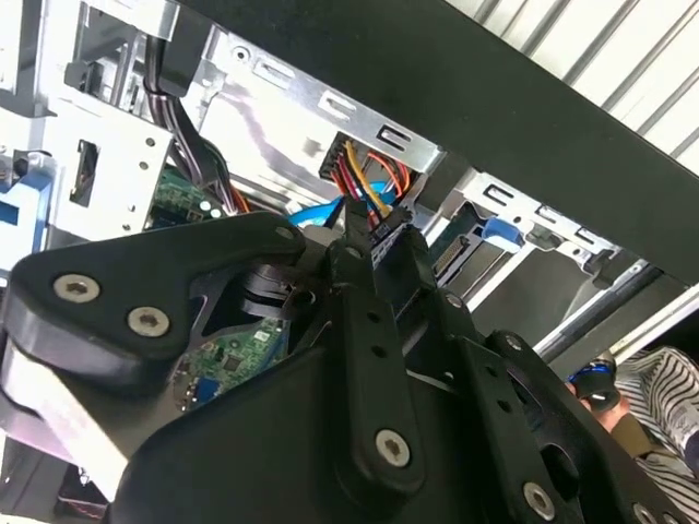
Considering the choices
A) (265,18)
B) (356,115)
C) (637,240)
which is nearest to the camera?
(265,18)

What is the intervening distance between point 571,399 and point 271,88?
0.121 m

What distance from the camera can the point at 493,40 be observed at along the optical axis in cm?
12.5

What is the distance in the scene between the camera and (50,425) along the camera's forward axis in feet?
0.220

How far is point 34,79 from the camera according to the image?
0.455 ft

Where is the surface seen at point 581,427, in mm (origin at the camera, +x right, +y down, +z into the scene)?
(51, 37, 94)

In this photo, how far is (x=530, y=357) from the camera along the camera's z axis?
0.375ft

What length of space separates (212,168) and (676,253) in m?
0.206

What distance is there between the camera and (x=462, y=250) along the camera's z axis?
0.198 m

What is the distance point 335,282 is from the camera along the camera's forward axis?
0.344 ft

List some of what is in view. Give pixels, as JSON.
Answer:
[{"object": "black power connector", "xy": [377, 224]}]

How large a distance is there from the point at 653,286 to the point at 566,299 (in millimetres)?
41

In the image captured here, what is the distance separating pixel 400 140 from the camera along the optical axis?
0.483ft

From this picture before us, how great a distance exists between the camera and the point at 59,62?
0.136 m

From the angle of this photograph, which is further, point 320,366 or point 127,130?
point 127,130

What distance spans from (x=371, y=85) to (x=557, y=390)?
0.100m

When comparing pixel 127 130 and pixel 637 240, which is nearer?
pixel 127 130

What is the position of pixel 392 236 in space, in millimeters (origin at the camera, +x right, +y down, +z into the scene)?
(16, -8, 151)
